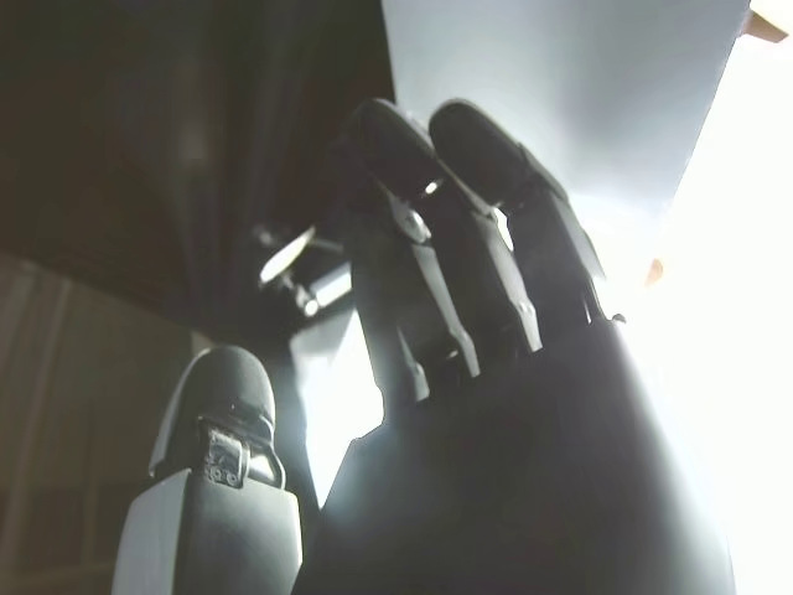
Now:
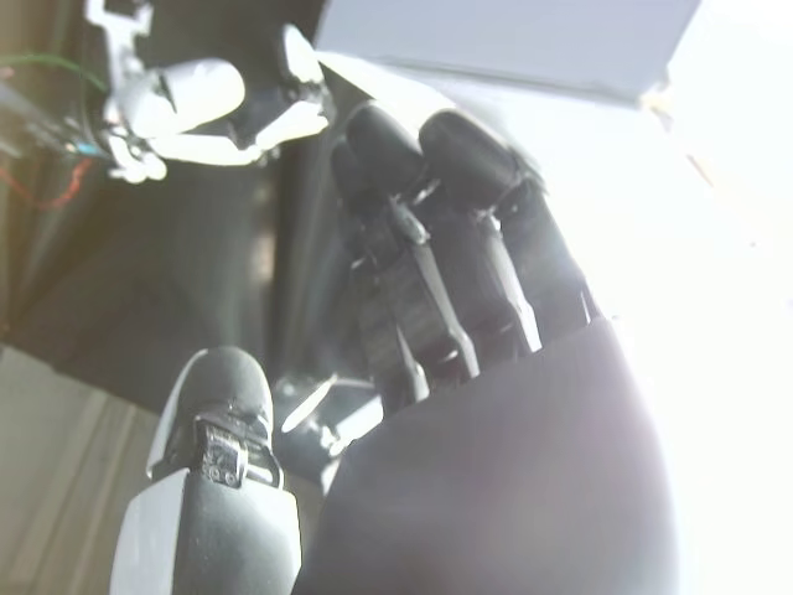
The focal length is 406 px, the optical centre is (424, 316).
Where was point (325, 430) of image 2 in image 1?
[300, 288]
